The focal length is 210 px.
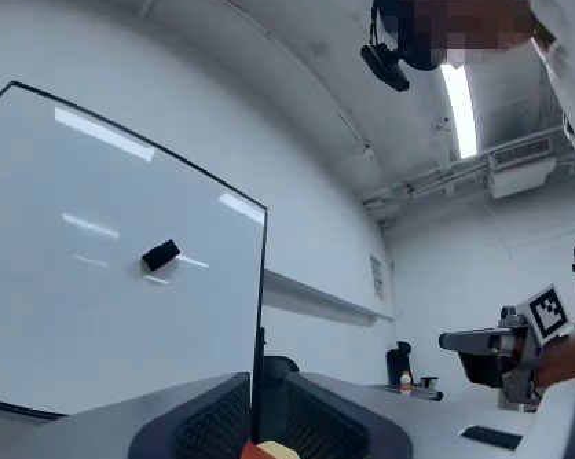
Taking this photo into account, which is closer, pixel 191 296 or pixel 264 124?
pixel 191 296

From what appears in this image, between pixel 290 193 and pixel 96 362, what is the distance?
4.842 ft

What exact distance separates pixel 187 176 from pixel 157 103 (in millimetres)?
592

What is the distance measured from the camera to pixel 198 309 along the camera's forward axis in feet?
1.955

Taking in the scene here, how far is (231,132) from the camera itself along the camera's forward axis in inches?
51.88

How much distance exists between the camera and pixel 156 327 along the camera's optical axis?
475mm

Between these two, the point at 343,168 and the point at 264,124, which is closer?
the point at 264,124

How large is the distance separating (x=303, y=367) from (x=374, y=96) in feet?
8.434

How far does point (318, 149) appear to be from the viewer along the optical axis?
2368mm

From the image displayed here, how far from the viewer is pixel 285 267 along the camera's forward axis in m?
1.221

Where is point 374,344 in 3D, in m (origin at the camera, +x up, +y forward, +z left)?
(-1.340, 2.171, -1.082)

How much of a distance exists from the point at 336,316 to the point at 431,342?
1.771 m

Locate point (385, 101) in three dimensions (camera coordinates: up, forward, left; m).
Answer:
(1.377, 2.007, -1.025)

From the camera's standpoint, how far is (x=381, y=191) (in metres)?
2.766

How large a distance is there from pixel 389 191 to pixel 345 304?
1.781 metres

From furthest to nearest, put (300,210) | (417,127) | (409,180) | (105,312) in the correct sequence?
1. (409,180)
2. (417,127)
3. (300,210)
4. (105,312)

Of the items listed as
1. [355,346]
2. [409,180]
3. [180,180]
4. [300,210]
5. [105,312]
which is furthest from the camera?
[409,180]

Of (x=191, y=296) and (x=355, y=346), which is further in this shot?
(x=355, y=346)

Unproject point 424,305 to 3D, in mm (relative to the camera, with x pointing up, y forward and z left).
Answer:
(-1010, 2570, -1978)

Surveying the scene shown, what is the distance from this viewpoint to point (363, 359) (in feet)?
6.152

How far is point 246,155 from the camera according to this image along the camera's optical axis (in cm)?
134.1

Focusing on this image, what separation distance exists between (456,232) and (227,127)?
127.76 inches

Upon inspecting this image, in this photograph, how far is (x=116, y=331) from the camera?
392mm
